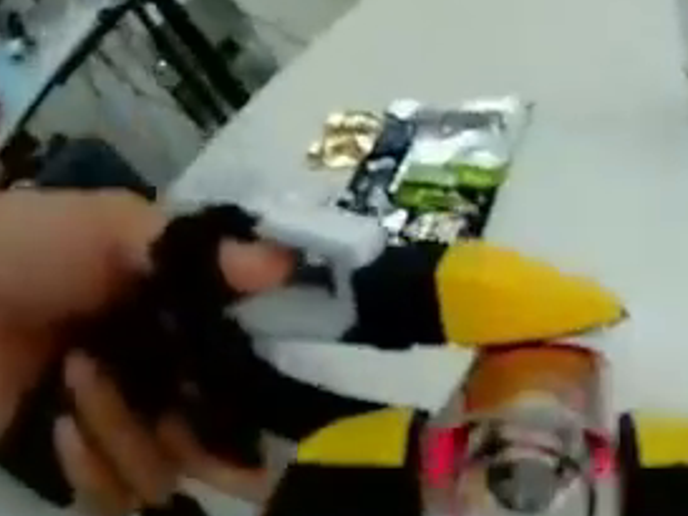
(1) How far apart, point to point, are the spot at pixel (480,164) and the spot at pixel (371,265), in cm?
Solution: 22.0 cm
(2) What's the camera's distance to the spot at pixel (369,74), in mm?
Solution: 469 mm
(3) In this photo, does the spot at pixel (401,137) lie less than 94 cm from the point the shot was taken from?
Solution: Yep
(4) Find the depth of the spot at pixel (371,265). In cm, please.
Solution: 13.1 cm
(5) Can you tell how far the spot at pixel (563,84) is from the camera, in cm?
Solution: 33.0 cm
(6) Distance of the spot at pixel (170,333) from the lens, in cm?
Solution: 15.0 cm
